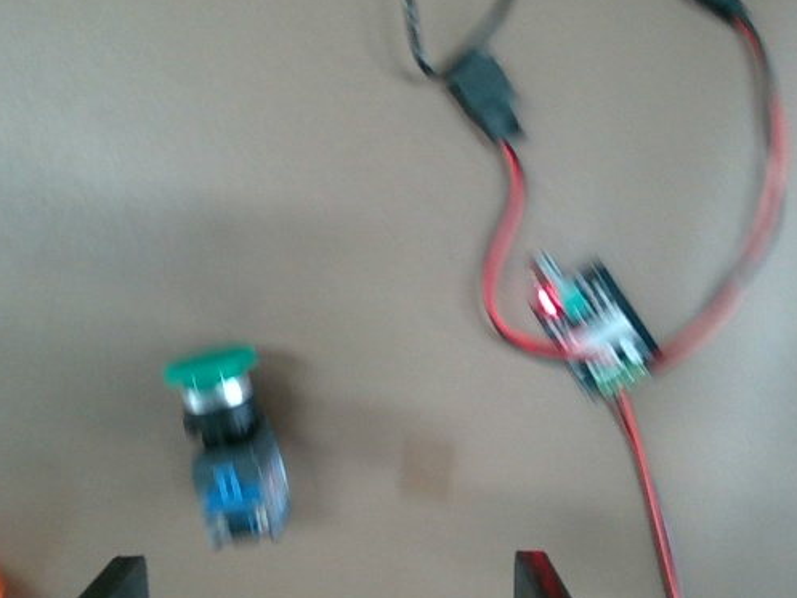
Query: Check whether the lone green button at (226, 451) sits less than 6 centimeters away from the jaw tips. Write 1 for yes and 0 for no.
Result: 0
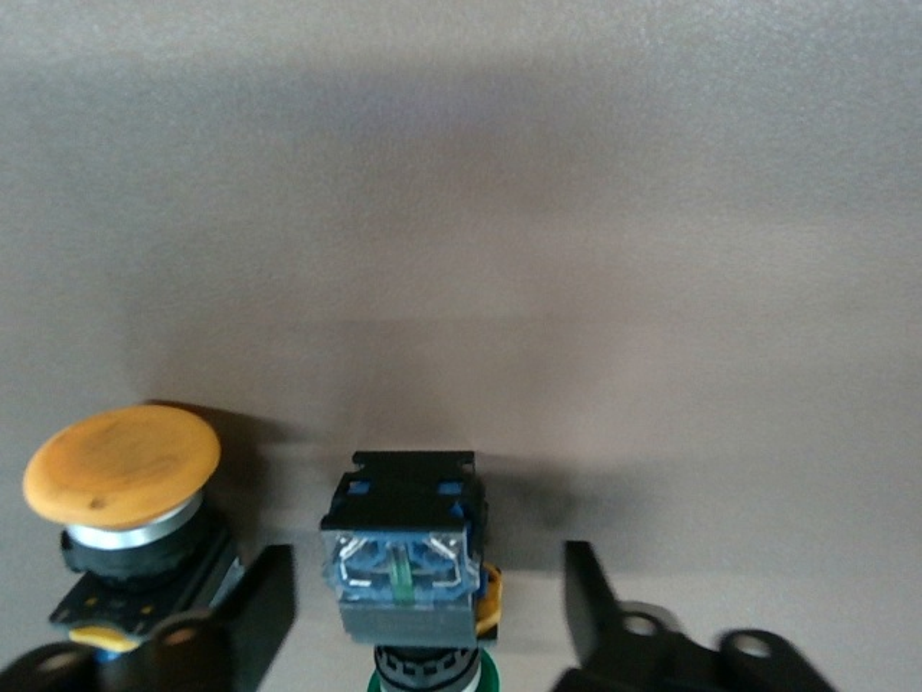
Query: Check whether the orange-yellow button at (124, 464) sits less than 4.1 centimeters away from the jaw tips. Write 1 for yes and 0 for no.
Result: 0
